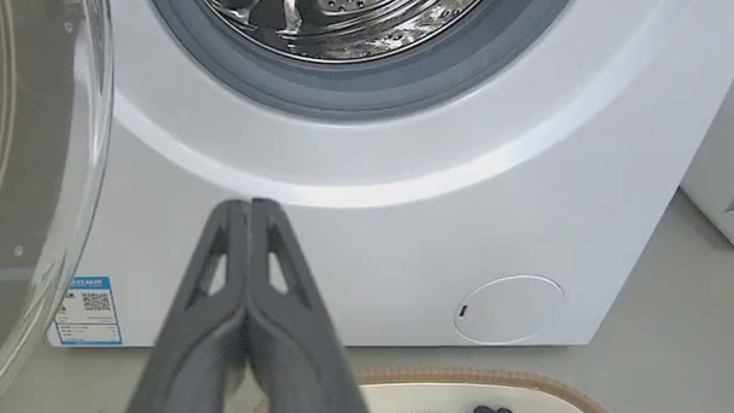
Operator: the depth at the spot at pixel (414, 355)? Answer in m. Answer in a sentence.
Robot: Seen from the camera, the spot at pixel (414, 355) lies at a depth of 0.697 m.
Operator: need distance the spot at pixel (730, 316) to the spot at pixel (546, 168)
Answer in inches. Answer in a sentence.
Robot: The distance of the spot at pixel (730, 316) from the spot at pixel (546, 168) is about 18.1 in.
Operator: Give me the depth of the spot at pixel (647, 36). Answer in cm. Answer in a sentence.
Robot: In this image, the depth of the spot at pixel (647, 36) is roughly 49.0 cm.
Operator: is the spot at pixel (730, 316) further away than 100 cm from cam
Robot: nope
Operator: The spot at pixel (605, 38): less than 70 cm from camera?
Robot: yep
